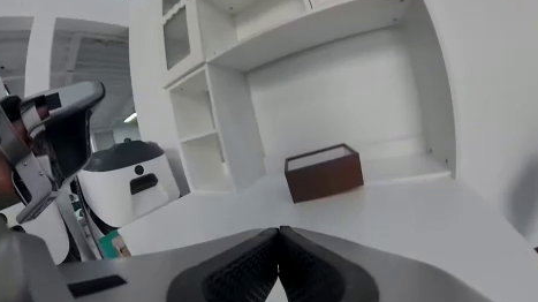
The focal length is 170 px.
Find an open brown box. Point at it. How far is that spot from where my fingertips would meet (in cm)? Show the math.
Where the fingertips would meet: pixel (268, 224), depth ≈ 10.7 cm
Open brown box: pixel (324, 171), depth ≈ 42.5 cm
Forward = object depth - fingertip depth = 42.5 - 10.7 = 31.8 cm
Right of the fingertips ≈ 12.0 cm
Down from the fingertips ≈ 1.9 cm
Straight-line distance = sqrt(forward^2 + right^2 + down^2) = sqrt(31.8^2 + 12.0^2 + 1.9^2) = 34.0 cm
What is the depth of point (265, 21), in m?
0.676
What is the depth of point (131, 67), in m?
1.245
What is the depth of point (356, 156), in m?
0.414
